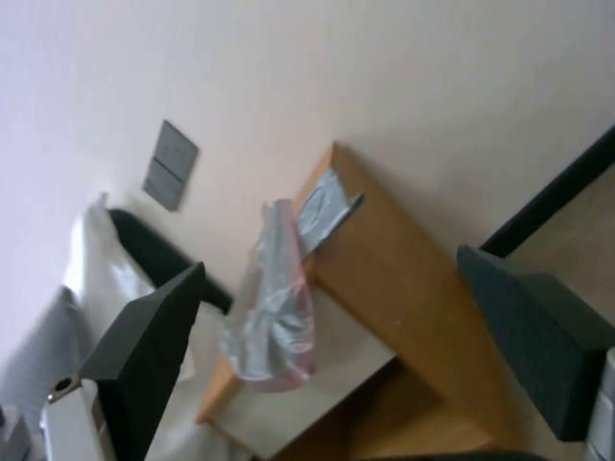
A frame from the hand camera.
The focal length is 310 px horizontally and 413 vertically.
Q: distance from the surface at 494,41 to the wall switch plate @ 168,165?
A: I'd say 27.8 inches.
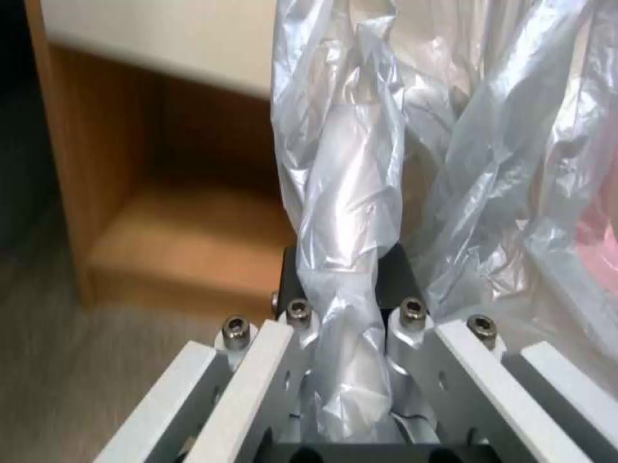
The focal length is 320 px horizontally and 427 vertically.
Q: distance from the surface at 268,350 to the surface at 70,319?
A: I'd say 18.1 inches.
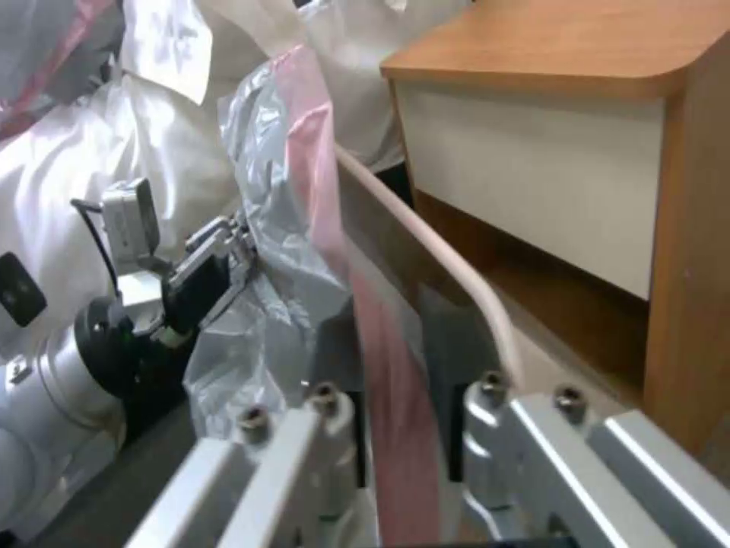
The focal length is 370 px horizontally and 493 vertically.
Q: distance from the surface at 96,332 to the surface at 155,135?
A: I'd say 10.0 inches.
